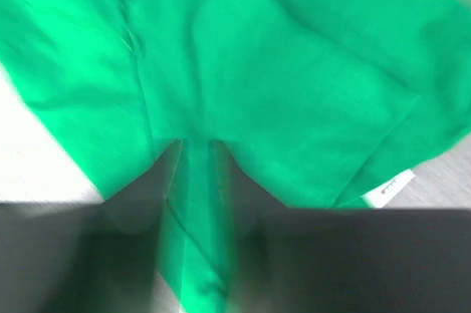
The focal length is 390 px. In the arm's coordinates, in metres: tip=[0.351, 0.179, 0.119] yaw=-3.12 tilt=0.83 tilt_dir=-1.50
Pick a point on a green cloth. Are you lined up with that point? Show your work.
Green cloth: pixel (200, 3)
Where the gripper would land, going straight down: (206, 124)
Offset right in the picture ≈ -0.004 m
Offset up in the picture ≈ 0.074 m
Picture right, in the arm's axes = (cos(yaw), sin(yaw)) = (cos(-3.12), sin(-3.12)) = (-1.000, -0.022)
Picture up, in the arm's axes = (-sin(yaw), cos(yaw)) = (0.022, -1.000)
Move = offset right · picture right + offset up · picture up = -0.004 · (-1.000, -0.022) + 0.074 · (0.022, -1.000) = (0.006, -0.074) m
New position = tip + move = (0.351, 0.179) + (0.006, -0.074) = (0.357, 0.105) m
Distance to move = √(0.006² + (-0.074)²) = 0.074 m
Lined up (within 0.02 m)? 0.074 ≥ 0.02, so no
